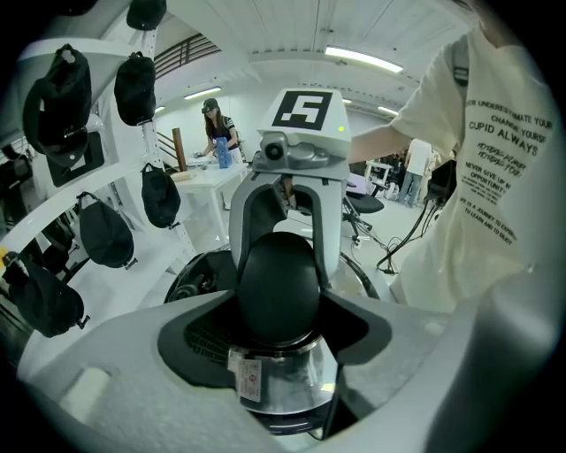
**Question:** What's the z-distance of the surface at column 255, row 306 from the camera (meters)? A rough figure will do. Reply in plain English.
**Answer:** Around 0.09 meters.

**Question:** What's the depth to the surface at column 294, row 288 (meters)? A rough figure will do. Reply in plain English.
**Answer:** It's about 0.09 meters away.

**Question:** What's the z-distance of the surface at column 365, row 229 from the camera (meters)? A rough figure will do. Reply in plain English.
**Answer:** Looks like 1.69 meters.

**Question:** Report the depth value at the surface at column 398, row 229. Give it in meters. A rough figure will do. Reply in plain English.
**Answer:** 1.74 meters from the camera.

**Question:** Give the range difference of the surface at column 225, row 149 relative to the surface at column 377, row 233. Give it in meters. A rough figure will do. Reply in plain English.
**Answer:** Approximately -0.48 meters.

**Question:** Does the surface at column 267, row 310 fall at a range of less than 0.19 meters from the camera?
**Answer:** Yes.

